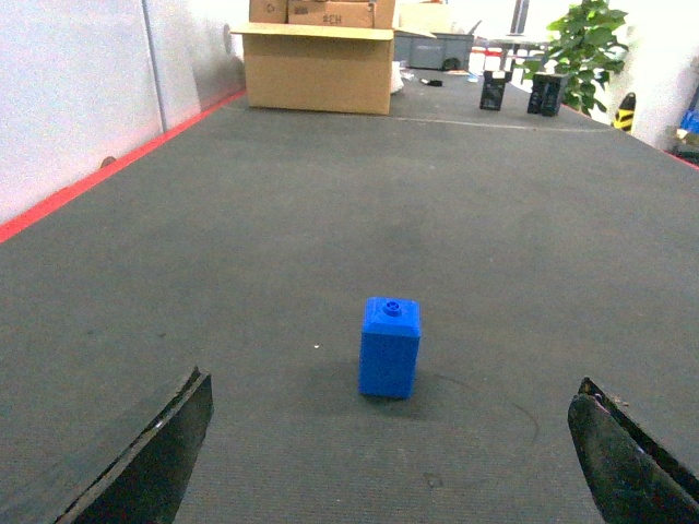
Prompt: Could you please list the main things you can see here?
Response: Blue block, cardboard boxes, green plant, black containers

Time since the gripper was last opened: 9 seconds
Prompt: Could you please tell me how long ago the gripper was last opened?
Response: 9 seconds ago

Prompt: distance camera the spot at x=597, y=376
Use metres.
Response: Maybe 0.404m.

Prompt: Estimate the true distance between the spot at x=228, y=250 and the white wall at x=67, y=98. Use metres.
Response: Around 0.462m, point to point.

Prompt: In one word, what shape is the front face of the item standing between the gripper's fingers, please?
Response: Rectangular

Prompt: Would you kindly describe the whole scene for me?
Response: A small upright blue object stands alone on a dark grey surface, between two dark gripper fingers at the bottom of the view. Farther back there are cardboard boxes, a leafy green plant and a few black items. Red strips run along the edges of the surface, beside pale walls.

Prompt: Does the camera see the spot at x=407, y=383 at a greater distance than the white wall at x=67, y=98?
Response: no

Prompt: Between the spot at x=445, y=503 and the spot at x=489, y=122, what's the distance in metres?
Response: approx 1.312m

